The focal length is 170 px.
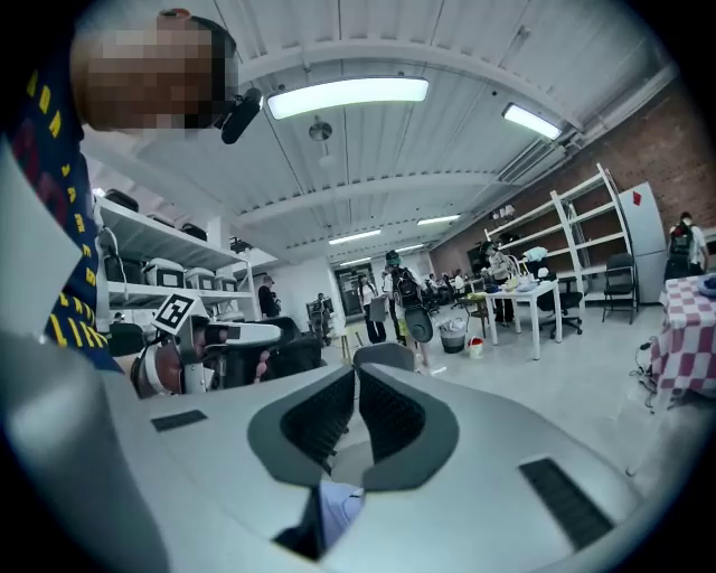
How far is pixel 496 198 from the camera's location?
3602mm

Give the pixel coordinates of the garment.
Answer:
(335, 508)

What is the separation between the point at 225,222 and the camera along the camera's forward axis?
2099 mm

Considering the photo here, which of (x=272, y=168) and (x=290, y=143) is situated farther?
(x=272, y=168)

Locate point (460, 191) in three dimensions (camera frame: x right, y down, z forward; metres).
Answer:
(2.409, -2.124, 3.369)

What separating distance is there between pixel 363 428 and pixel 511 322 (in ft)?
9.974

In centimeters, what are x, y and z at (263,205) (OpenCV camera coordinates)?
(-161.1, -129.4, 250.4)

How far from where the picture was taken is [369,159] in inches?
82.91

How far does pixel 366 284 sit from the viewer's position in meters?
3.893

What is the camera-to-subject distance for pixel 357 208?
3.440m

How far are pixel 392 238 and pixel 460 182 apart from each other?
248.4 cm

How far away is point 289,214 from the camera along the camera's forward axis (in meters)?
2.967

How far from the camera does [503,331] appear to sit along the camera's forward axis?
2246mm

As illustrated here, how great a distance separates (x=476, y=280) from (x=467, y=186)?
294.1 cm

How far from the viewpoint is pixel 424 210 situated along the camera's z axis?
13.827 feet

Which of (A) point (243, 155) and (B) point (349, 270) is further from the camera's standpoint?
(B) point (349, 270)

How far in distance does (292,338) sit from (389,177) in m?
2.870
